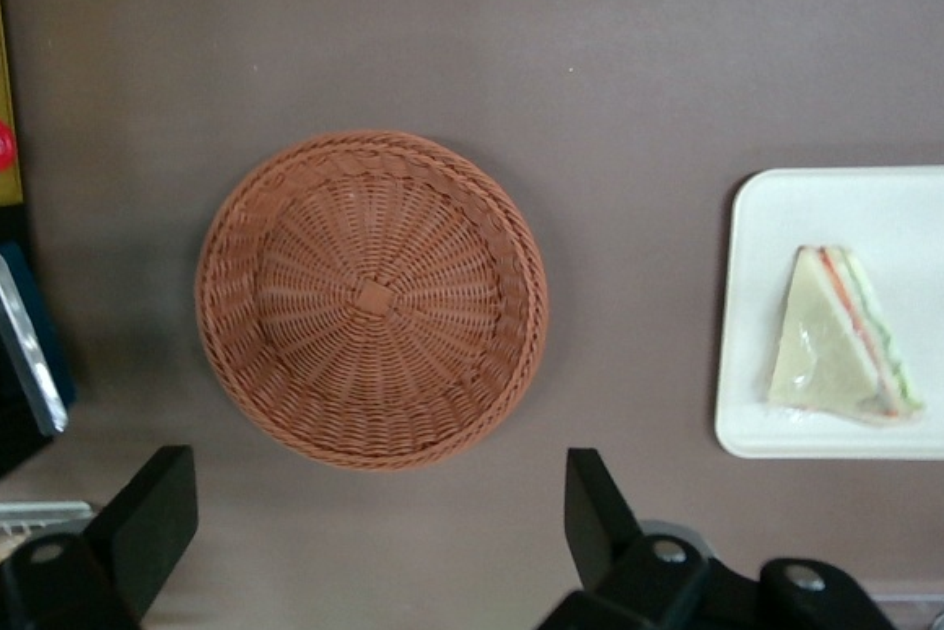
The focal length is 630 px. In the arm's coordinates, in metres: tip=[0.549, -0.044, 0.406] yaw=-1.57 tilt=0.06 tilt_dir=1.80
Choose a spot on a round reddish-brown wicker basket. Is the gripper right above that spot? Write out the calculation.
Round reddish-brown wicker basket: pixel (371, 290)
Spot straight below the gripper: (443, 234)
Error right in the image ≈ -0.064 m
Error up in the image ≈ -0.050 m
Image right, in the arm's axes = (cos(yaw), sin(yaw)) = (cos(-1.57), sin(-1.57)) = (0.001, -1.000)
Image up, in the arm's axes = (-sin(yaw), cos(yaw)) = (1.000, 0.001)
Move = error right × image right + error up × image up = -0.064 × (0.001, -1.000) + (-0.050) × (1.000, 0.001) = (-0.050, 0.064) m
New position = tip + move = (0.549, -0.044) + (-0.050, 0.064) = (0.499, 0.020) m
Distance to move = √((-0.050)² + 0.064²) = 0.081 m
Lined up (within 0.02 m)? 0.081 ≥ 0.02, so no
